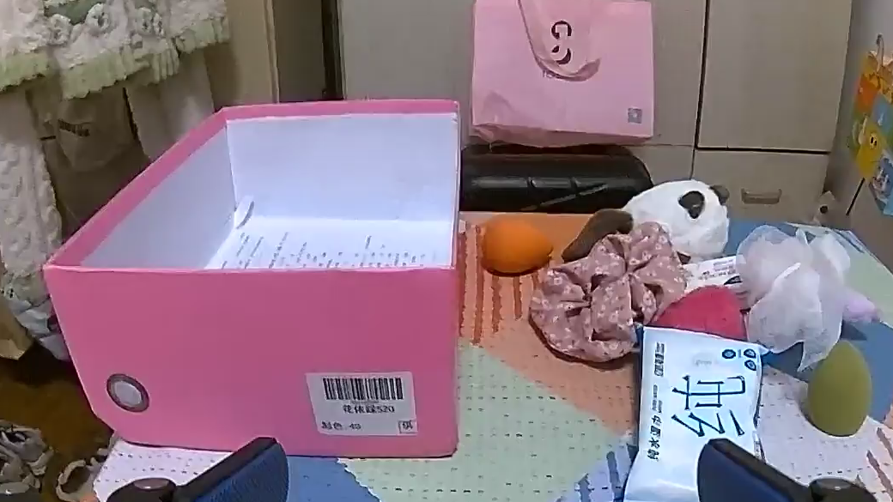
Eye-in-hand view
Cutting a strip off one side of this photo to lose the orange sponge at (515, 247) but keep the panda plush at (681, 215), which side should I cut, left or right? -> left
Counting objects from the left edge of the photo, would the panda plush at (681, 215) be counted before the orange sponge at (515, 247)? -> no
